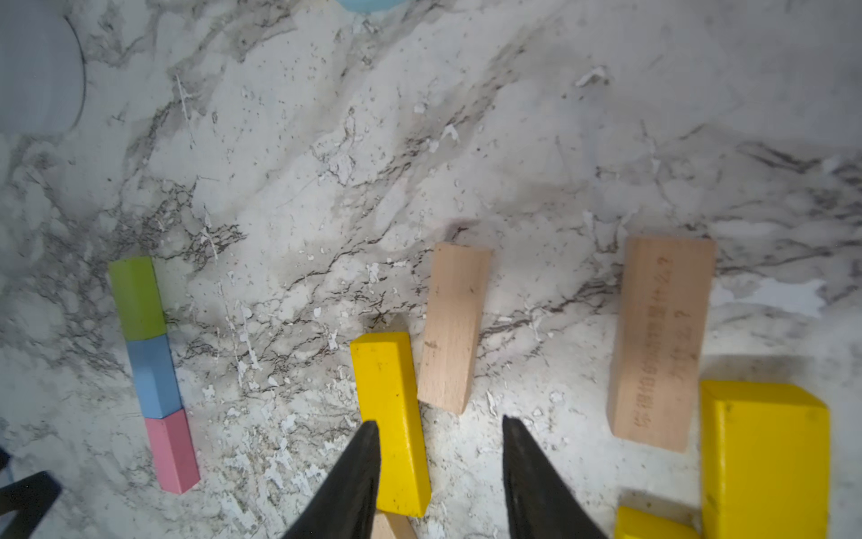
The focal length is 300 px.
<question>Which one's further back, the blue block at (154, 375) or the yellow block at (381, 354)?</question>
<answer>The farther one is the blue block.</answer>
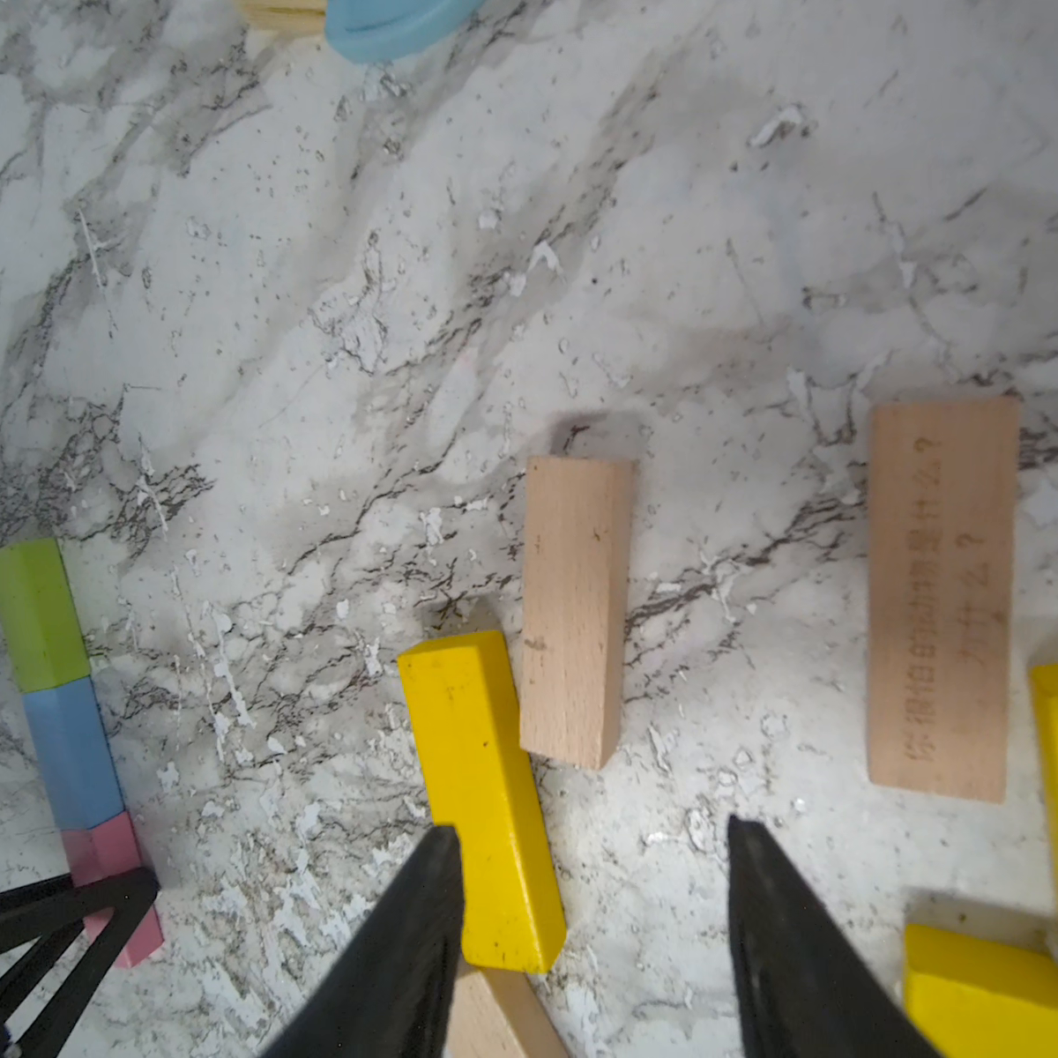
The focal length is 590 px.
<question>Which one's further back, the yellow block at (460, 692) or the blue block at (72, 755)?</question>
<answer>The farther one is the blue block.</answer>
